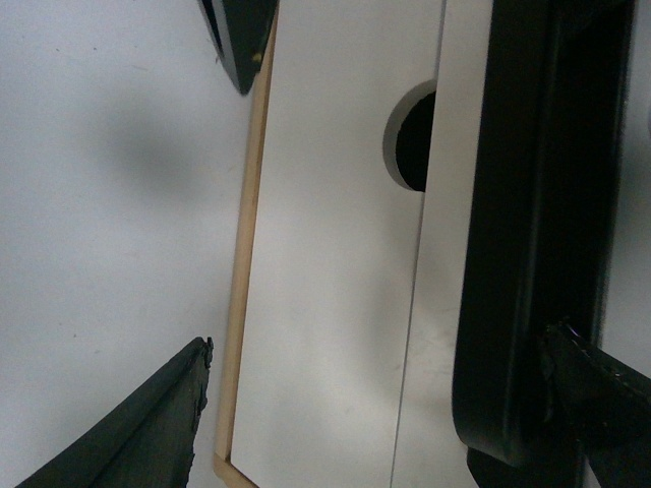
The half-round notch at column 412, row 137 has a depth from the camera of 15.3 cm.
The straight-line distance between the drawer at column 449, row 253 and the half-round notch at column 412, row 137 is 4.9 cm.
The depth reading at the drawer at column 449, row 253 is 13.3 cm.
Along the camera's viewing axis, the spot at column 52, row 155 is 17.1 cm out.
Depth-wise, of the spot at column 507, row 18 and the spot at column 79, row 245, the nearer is the spot at column 507, row 18.
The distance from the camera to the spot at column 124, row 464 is 6.6 cm.
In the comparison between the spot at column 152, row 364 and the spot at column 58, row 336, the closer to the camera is the spot at column 58, row 336.
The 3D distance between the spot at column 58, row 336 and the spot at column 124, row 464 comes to 13.7 cm.
